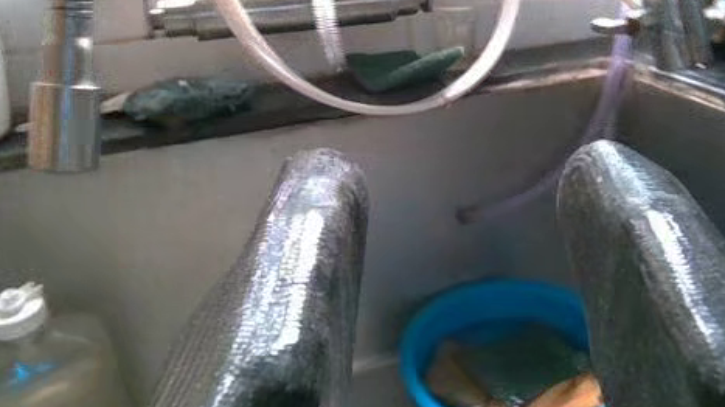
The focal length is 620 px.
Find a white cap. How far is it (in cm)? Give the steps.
Pixel: (16, 314)
Edges: (8, 290), (22, 336)
Size in pixels = √((22 - 8)² + (336 - 290)²) = 48 px
True size ≈ 2.5 cm
Depth = focal length × true size / size in pixels = 620 × 2.5 / 48 = 32.3 cm
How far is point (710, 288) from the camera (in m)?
0.063
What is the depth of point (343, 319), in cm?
7.1
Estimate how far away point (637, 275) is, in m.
0.070
